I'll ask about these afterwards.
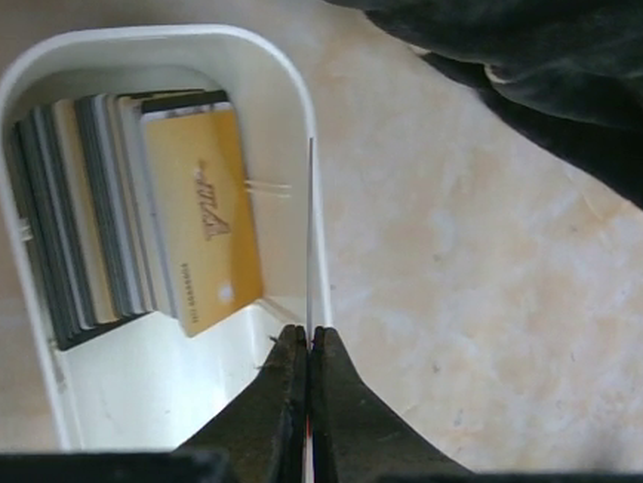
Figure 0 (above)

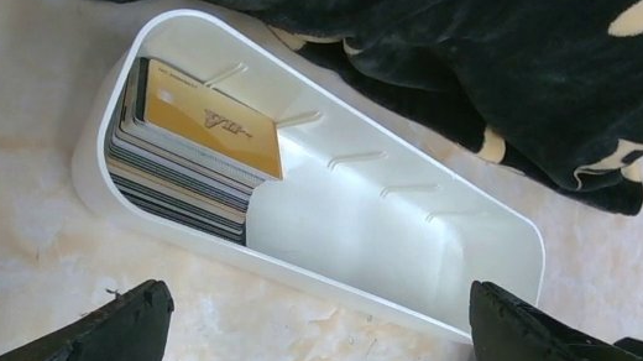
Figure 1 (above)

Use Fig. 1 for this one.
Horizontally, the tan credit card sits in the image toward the left.
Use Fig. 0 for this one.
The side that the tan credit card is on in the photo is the left.
